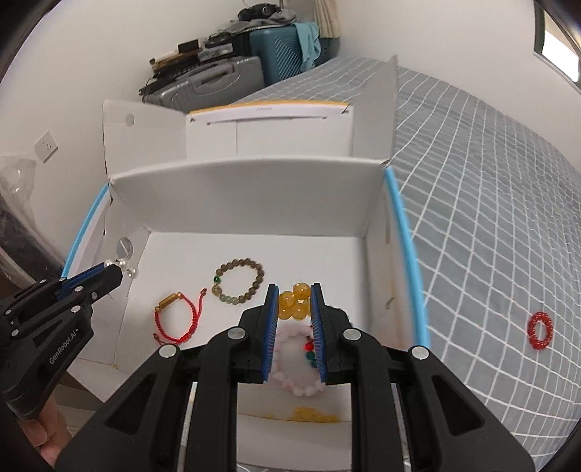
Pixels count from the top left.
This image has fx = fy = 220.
the box located at (x=254, y=196) depth: 23.6 cm
true distance pixel (x=376, y=395) to pixel (x=448, y=218): 35.2 cm
est. distance pixel (x=104, y=225) to the grey checked cover located at (x=471, y=218): 56.4 cm
